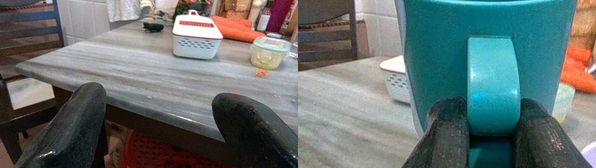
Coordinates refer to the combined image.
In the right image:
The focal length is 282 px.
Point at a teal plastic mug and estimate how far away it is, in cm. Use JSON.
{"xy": [487, 69], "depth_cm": 8.2}
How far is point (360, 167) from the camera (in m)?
0.264
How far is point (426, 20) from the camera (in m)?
0.097
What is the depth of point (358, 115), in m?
0.370
